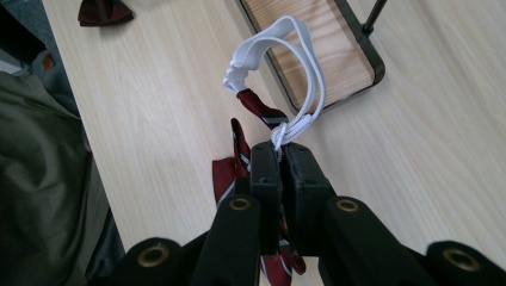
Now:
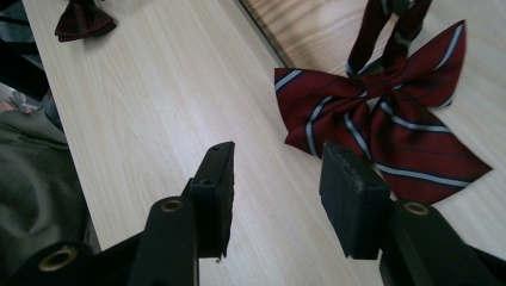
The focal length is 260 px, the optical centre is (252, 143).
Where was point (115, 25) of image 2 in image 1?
[132, 17]
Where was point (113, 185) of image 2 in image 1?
[126, 161]
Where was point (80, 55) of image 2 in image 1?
[96, 40]
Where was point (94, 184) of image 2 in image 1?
[108, 158]
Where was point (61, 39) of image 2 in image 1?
[81, 24]
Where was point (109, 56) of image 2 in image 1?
[125, 46]
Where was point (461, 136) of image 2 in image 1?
[397, 154]
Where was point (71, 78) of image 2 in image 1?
[85, 59]
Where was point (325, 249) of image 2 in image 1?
hidden
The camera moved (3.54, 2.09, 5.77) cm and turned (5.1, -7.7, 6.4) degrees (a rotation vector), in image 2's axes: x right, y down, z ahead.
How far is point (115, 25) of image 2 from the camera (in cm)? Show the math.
Match in image 1: (132, 17)
Lens distortion: small
Corrected for the turn = (132, 17) rotated by (-5.1, 7.7, -6.4) degrees = (165, 61)
Disparity in x = 165 - 115 = 50 px
Pixels from centre = 165 - 252 = -87 px
Depth = (focal length * move right - pixels from centre * move ahead) / disparity = (260 * 3.54 - (-87) * 5.77) / 50 = (920.4 - (-501.99)) / 50 = 1422.39 / 50 = 28.4 cm
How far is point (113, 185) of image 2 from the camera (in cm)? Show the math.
Match in image 1: (126, 161)
Lens distortion: small
Corrected for the turn = (126, 161) rotated by (-5.1, 7.7, -6.4) degrees = (169, 194)
Disparity in x = 169 - 113 = 56 px
Pixels from centre = 169 - 252 = -83 px
Depth = (focal length * move right - pixels from centre * move ahead) / disparity = (260 * 3.54 - (-83) * 5.77) / 56 = (920.4 - (-478.91)) / 56 = 1399.31 / 56 = 25.0 cm
